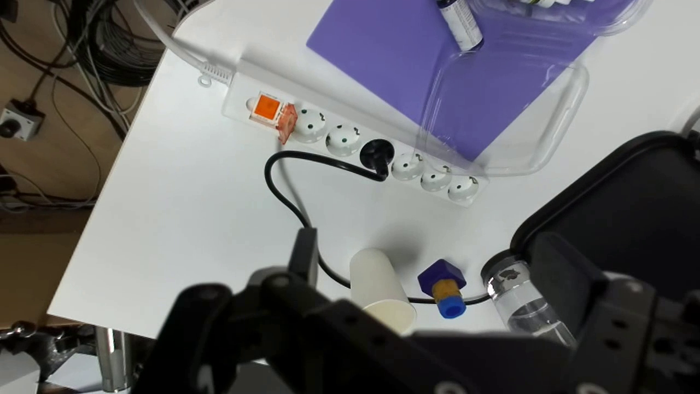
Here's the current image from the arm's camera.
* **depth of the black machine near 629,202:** 536mm
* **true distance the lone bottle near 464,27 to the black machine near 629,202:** 344mm
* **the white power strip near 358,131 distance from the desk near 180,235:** 273mm
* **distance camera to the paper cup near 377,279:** 538mm
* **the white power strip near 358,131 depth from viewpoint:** 441mm
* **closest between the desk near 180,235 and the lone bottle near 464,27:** The lone bottle
